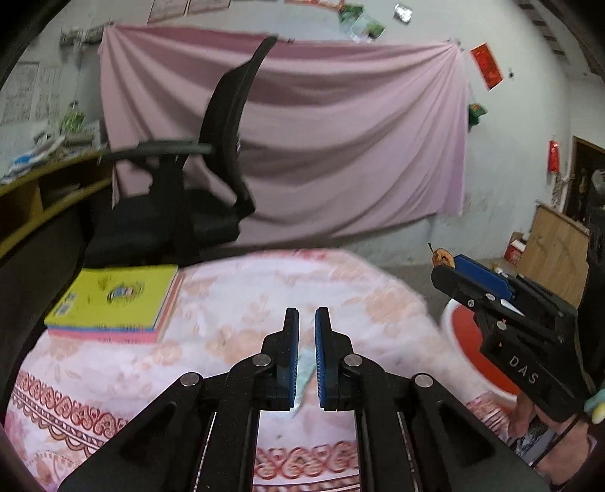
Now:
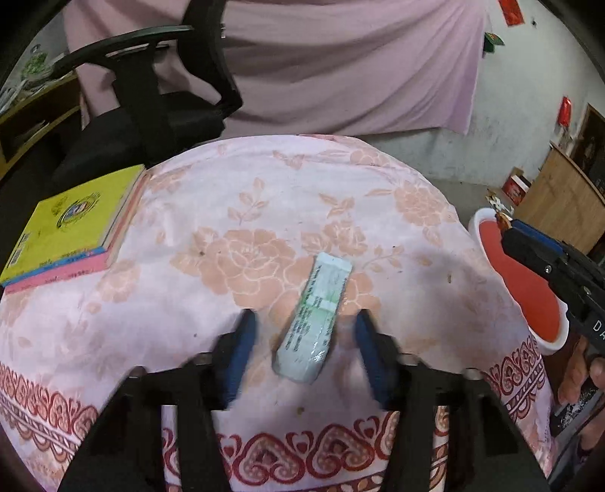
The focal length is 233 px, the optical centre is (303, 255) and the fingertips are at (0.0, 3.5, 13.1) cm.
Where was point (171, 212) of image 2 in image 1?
[202, 312]
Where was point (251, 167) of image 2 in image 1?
[259, 284]
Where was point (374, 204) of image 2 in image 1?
[347, 311]
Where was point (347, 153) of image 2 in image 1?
[330, 272]
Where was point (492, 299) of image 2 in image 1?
[439, 373]
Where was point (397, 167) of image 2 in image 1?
[370, 277]
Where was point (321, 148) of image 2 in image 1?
[311, 269]
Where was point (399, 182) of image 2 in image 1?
[370, 291]
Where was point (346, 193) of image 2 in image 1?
[327, 304]
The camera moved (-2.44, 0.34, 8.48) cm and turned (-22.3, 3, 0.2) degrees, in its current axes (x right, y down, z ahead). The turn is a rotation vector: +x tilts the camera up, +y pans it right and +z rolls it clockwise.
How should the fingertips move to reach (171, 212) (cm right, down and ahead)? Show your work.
Same point in image 1: (202, 312)
Lens distortion: too large to triangulate
Depth by eye ≈ 15.8 cm
Right of the camera ≈ -10.3 cm
Down from the camera ≈ -3.4 cm
From the fingertips = (right, down, depth) − fingertips = (-10.3, -3.4, 15.8) − (0.0, 3.5, 13.1) = (-10.3, -6.9, 2.7) cm
Between the fingers? no
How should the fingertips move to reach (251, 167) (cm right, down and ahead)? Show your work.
Same point in image 1: (259, 284)
Lens distortion: too large to triangulate
Depth by eye ≈ 19.5 cm
Right of the camera ≈ -4.7 cm
Down from the camera ≈ -7.9 cm
From the fingertips = (right, down, depth) − fingertips = (-4.7, -7.9, 19.5) − (0.0, 3.5, 13.1) = (-4.7, -11.4, 6.4) cm
Between the fingers? no
